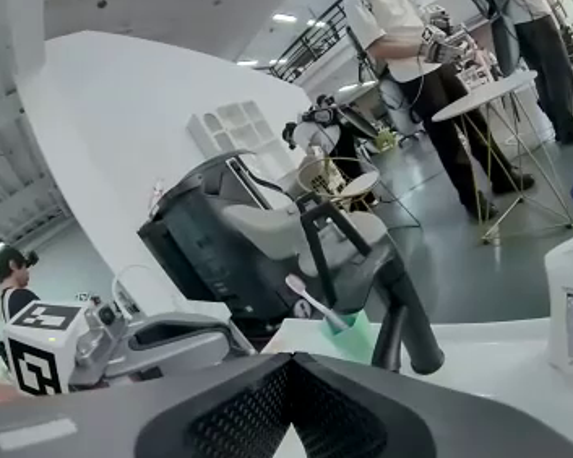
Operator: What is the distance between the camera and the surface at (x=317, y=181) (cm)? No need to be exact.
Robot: 179 centimetres
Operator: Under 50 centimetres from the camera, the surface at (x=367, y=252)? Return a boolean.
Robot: false
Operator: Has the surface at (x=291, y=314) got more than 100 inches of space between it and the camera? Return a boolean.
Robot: false
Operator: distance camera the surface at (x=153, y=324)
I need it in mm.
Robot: 225 millimetres
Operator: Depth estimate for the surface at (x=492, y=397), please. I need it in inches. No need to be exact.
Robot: 7 inches
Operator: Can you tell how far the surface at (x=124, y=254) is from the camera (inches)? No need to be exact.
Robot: 53 inches
